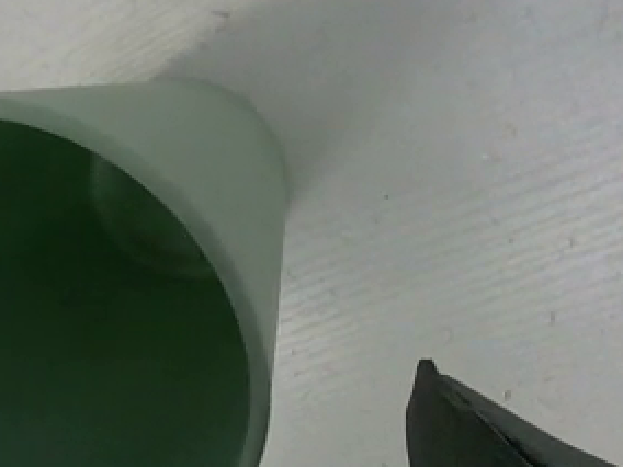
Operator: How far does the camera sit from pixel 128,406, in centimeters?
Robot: Roughly 18.9 centimeters.
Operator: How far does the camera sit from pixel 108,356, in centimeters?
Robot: Roughly 20.9 centimeters.
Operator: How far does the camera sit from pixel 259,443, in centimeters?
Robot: Roughly 12.9 centimeters.
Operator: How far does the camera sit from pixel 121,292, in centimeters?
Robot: Roughly 23.8 centimeters.
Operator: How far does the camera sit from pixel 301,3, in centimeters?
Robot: Roughly 23.2 centimeters.
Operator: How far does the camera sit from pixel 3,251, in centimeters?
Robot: Roughly 20.0 centimeters.
